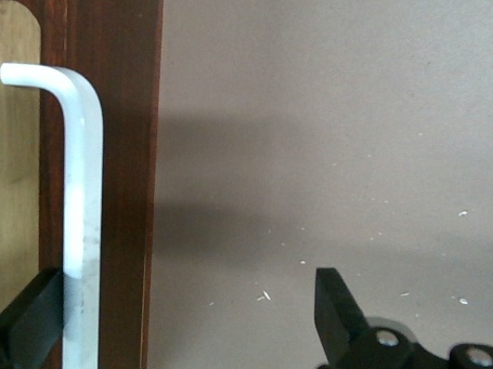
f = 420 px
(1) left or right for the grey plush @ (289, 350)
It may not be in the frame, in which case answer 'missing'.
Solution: missing
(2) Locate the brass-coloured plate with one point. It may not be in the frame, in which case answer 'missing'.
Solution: (7, 148)
